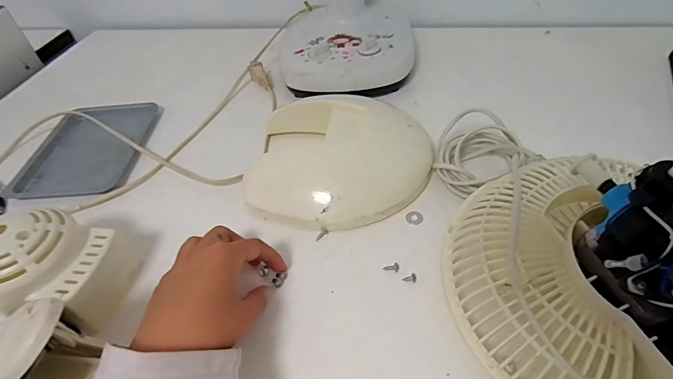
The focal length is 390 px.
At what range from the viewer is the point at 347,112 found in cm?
41.6

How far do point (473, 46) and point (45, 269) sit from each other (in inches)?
22.56

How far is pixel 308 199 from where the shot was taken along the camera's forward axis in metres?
0.368

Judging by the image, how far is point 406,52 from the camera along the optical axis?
52.8 cm

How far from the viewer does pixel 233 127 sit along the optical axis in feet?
1.654

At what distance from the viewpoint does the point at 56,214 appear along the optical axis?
325mm

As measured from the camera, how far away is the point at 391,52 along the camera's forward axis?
51.5cm

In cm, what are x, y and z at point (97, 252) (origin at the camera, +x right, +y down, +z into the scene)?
(-19.6, 5.1, 32.2)

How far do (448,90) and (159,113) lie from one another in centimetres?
39.2

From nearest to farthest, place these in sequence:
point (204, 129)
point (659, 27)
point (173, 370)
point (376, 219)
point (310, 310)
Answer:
point (173, 370) → point (310, 310) → point (376, 219) → point (204, 129) → point (659, 27)

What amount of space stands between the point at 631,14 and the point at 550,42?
0.451ft

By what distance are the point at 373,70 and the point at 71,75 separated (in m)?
0.517

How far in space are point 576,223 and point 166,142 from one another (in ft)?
1.451

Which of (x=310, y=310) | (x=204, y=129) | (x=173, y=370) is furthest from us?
(x=204, y=129)

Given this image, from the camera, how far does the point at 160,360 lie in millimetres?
209

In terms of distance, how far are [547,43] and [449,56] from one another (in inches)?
5.59

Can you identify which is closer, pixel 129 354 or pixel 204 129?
pixel 129 354

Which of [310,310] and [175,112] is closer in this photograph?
[310,310]

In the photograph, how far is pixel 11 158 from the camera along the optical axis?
489 mm

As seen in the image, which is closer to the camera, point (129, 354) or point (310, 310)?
point (129, 354)

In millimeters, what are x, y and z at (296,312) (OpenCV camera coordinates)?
(-32, 100, 319)

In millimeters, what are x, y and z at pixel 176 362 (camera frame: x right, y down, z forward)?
(-87, 94, 214)

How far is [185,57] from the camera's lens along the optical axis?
66.3 cm
